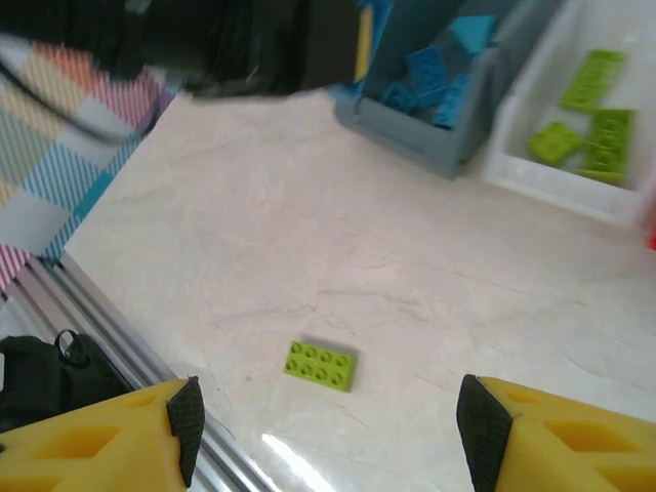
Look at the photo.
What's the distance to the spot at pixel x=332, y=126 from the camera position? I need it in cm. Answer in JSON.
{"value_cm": 49.2}
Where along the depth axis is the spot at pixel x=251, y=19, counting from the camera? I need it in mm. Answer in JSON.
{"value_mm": 158}
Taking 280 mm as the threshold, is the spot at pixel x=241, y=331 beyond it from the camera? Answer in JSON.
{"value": true}
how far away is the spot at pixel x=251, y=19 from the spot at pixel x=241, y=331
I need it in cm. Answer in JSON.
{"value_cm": 34.0}
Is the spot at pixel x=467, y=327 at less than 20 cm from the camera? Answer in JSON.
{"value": false}
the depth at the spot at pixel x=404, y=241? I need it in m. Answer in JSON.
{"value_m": 0.402}
